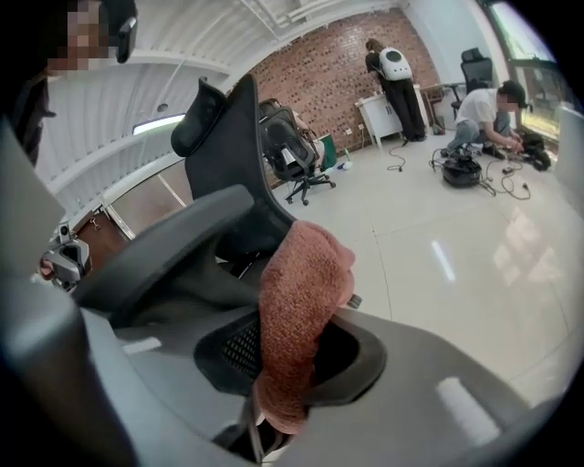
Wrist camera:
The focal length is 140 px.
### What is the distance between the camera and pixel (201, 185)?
46 centimeters

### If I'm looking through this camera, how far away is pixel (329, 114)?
191 centimeters

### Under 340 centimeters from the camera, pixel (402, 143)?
yep

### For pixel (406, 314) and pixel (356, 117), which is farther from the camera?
pixel (356, 117)

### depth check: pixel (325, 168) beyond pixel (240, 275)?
yep

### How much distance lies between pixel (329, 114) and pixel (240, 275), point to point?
281 centimeters

